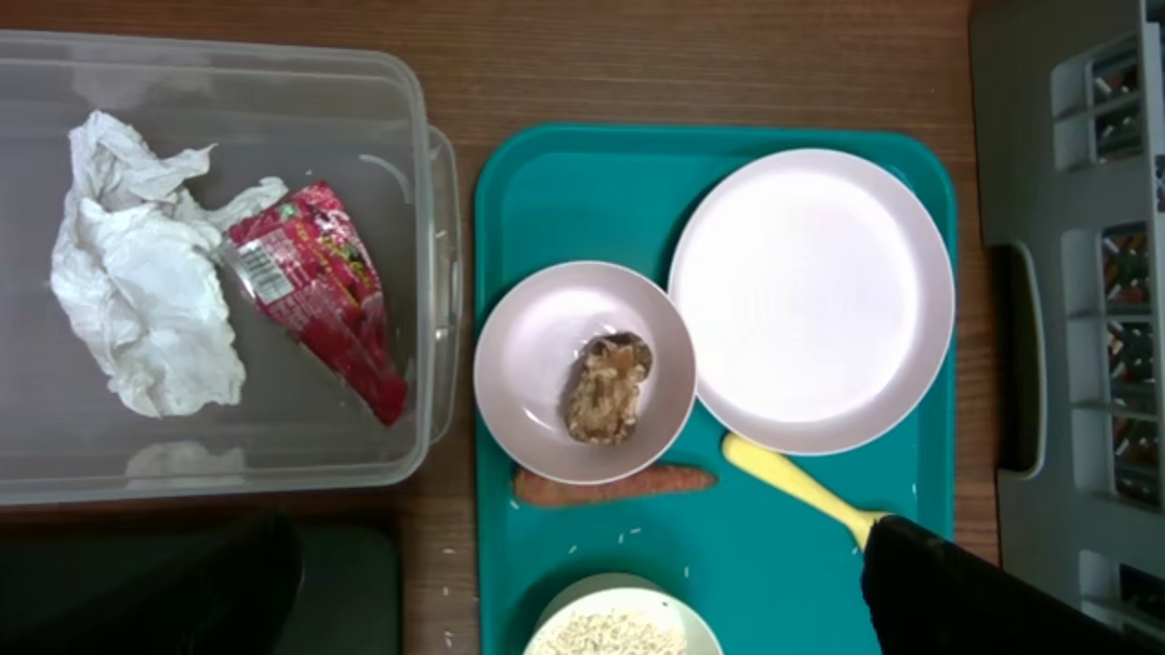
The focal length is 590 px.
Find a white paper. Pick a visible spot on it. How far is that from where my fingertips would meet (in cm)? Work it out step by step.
Where the fingertips would meet: at (579, 537), depth ~ 9.5 cm
White paper: at (135, 264), depth ~ 29.5 cm
Forward = object depth - fingertip depth = 29.5 - 9.5 = 20.0 cm
Right of the fingertips ~ -22.5 cm
Down from the fingertips ~ -6.6 cm
Distance = sqrt(forward**2 + right**2 + down**2) = sqrt(20.0**2 + (-22.5)**2 + (-6.6)**2) = 30.8 cm
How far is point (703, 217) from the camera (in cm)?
35.4
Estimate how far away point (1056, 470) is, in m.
0.360
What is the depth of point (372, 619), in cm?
34.4
